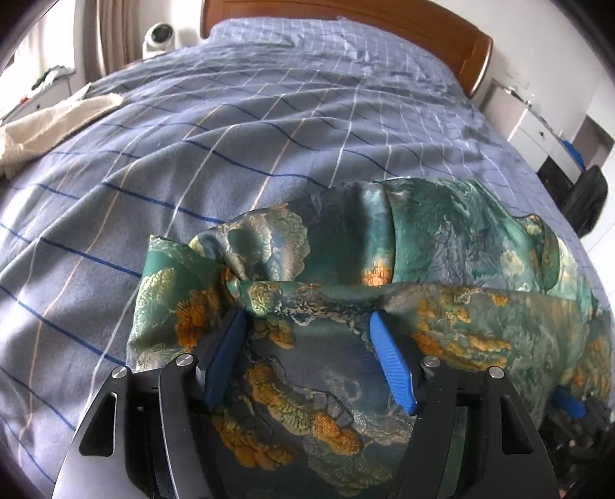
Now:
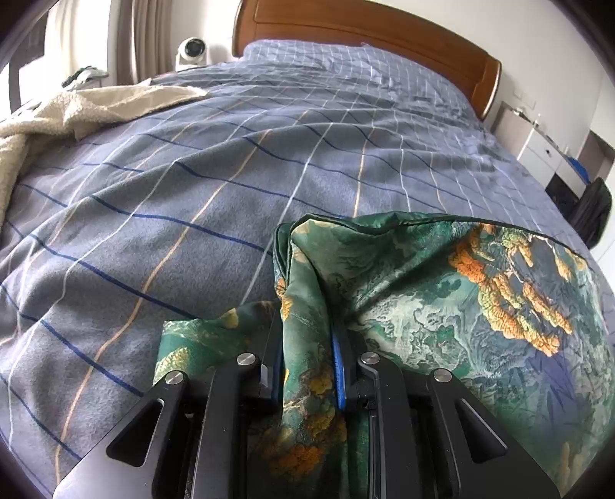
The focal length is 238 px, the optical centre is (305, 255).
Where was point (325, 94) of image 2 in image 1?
[274, 76]
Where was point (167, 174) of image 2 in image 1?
[37, 251]
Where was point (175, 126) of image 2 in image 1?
[65, 167]
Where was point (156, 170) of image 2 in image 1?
[31, 246]
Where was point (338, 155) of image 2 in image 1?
[227, 177]
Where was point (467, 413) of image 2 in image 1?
on the gripper
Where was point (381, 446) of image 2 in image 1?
on the gripper
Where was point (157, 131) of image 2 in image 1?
[50, 176]
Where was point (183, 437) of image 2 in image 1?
on the gripper
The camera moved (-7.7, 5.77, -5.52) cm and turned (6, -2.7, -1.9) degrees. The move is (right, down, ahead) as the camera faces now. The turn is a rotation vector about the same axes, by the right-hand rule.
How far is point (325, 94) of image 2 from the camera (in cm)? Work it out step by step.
Same point in image 1: (274, 76)
Lens distortion: too large to triangulate
Depth by eye ≈ 42.0 cm
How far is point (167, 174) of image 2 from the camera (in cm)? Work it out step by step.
Same point in image 1: (37, 251)
Lens distortion: too large to triangulate
Depth by eye ≈ 14.2 cm
